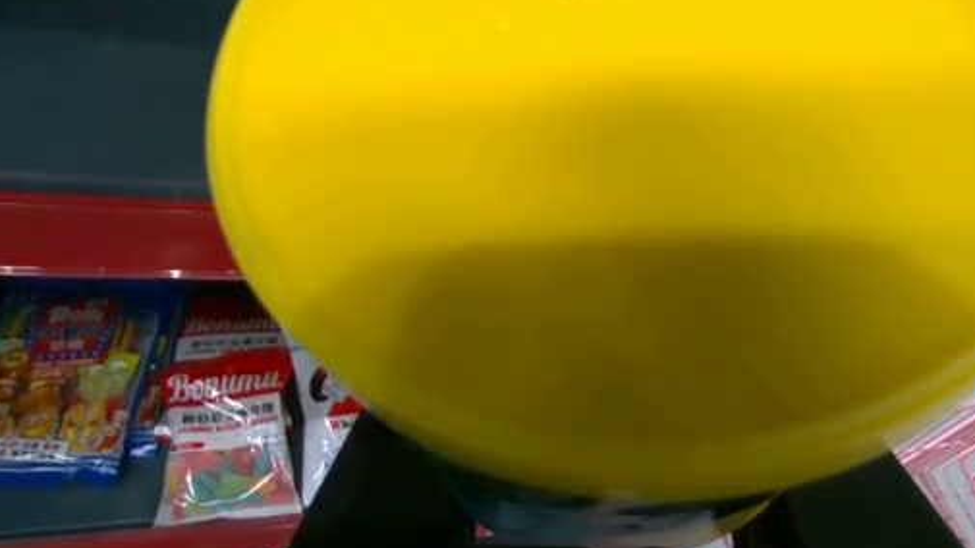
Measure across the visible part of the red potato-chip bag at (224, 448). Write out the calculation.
Physical size ≈ 16.4 cm
Endpoints: (218, 357), (229, 517)
Size in the image = √((229 - 218)² + (517 - 357)²) = 160 px
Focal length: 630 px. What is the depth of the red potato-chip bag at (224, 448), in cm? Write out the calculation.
Distance from the camera = focal length · physical size / size in the image = 630 · 16.4 / 160 = 64.6 cm
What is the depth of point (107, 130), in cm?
32.7
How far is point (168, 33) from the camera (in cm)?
40.0
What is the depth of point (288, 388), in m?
0.670
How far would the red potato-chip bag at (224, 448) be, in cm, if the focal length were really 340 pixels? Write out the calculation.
Distance from the camera = focal length · physical size / size in the image = 340 · 16.4 / 160 = 34.8 cm
